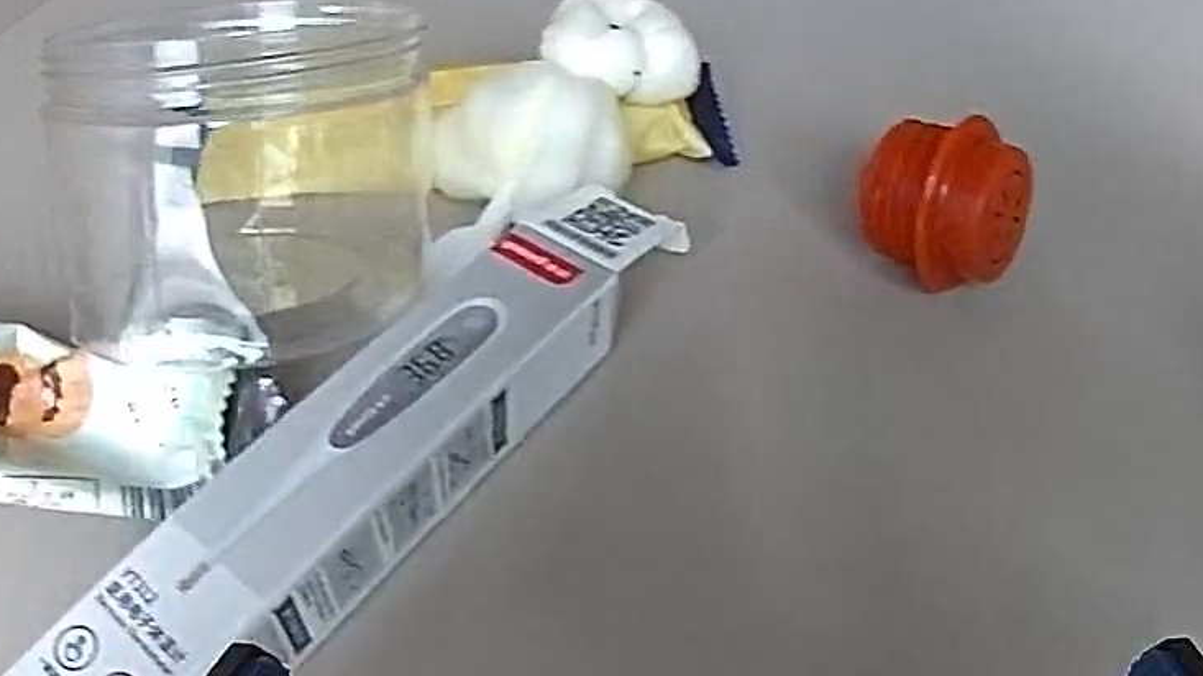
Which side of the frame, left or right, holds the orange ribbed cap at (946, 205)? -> right
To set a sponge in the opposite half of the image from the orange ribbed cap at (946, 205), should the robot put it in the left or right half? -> left
